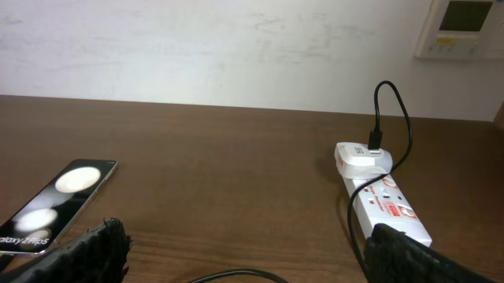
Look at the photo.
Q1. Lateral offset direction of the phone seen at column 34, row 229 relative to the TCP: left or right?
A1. Left

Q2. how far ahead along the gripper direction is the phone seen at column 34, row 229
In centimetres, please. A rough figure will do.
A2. Approx. 14 centimetres

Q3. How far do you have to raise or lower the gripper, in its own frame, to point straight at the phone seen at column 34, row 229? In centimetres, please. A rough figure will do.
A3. Down 14 centimetres

